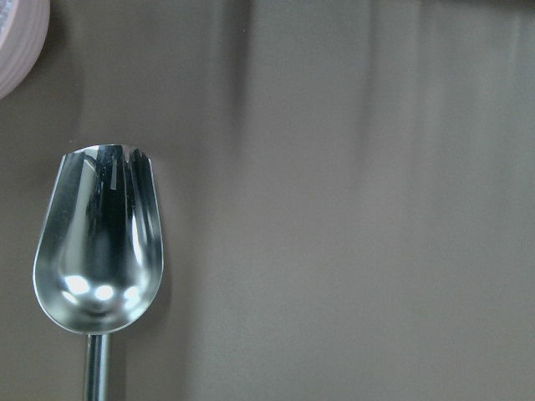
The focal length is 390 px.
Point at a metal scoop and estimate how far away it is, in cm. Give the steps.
Location: (96, 250)
Endpoints: (35, 255), (159, 286)
Apparent span = sqrt((159 - 35)^2 + (286 - 255)^2) = 128 px
True span ≈ 9.7 cm
Distance from the camera = focal length * true span / apparent span = 390 * 9.7 / 128 = 29.6 cm
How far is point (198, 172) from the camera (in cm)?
33.1
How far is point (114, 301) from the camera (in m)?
0.302
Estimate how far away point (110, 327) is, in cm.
29.2
